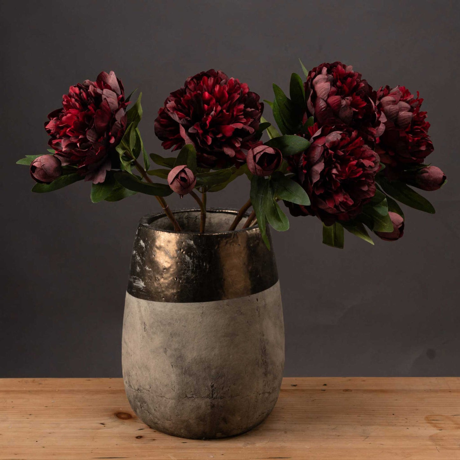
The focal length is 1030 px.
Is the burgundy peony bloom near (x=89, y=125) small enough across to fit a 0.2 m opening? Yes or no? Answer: yes
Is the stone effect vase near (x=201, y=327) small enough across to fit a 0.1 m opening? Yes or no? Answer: no
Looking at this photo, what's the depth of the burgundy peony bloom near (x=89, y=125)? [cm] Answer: 122.8 cm
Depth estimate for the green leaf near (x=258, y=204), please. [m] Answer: 1.254 m
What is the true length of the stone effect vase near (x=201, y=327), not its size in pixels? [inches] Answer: 11.5 in
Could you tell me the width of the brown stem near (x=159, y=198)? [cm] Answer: 0.7 cm
